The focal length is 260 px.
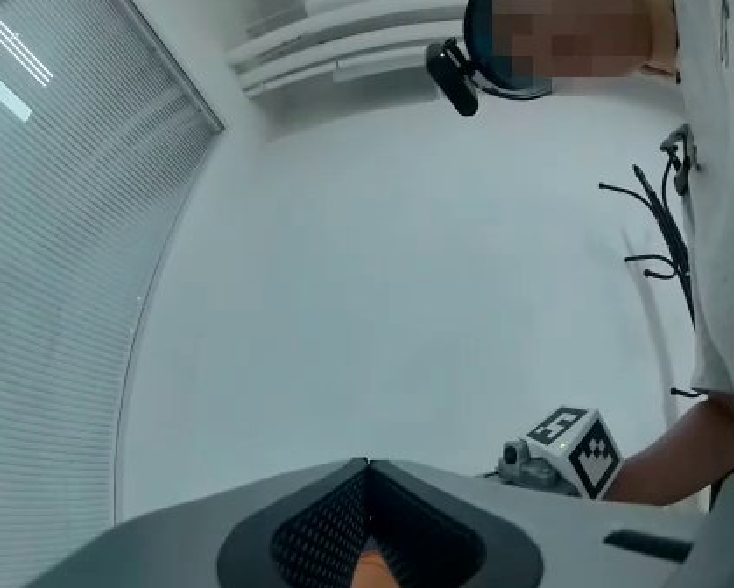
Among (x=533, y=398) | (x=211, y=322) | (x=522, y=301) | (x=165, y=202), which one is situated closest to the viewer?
(x=533, y=398)

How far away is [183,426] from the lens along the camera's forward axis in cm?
83.2

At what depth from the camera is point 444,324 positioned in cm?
75.9

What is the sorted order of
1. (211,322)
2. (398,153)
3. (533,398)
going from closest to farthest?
(533,398) → (211,322) → (398,153)

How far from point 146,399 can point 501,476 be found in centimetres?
104.6

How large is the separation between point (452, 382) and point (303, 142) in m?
1.49

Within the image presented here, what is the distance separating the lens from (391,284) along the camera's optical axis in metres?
0.87

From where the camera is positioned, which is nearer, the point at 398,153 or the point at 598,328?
the point at 598,328

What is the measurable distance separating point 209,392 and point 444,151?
140.3 cm

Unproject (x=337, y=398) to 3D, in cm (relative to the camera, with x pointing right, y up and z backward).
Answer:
(-9.2, -31.3, -75.2)

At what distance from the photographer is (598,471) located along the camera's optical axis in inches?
5.88

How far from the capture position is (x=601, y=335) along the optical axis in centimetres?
60.3

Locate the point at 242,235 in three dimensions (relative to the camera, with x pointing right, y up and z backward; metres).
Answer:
(-0.596, 0.293, -1.217)

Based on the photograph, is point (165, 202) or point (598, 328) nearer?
point (598, 328)

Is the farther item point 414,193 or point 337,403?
point 414,193

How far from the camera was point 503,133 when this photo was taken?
1063 mm

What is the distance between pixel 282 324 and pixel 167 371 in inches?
18.97

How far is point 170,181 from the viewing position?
905 mm

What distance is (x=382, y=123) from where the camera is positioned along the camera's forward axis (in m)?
1.32

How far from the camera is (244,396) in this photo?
0.85 m

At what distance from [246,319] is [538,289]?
1.04 metres

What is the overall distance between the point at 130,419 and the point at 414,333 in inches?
38.37

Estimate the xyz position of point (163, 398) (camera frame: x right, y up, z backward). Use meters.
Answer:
(-0.751, -0.358, -0.782)
